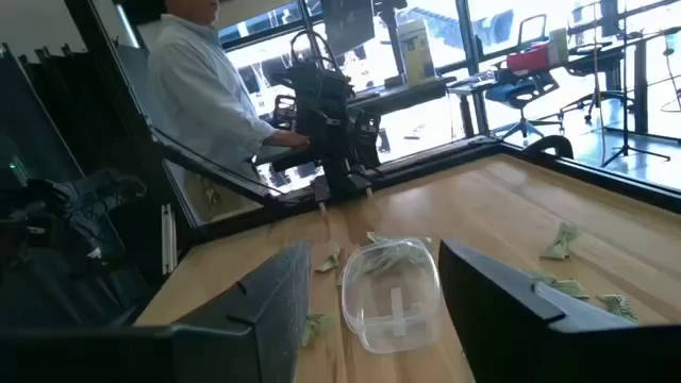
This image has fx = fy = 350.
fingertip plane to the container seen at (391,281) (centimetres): 26.3
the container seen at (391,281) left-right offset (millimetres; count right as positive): 46
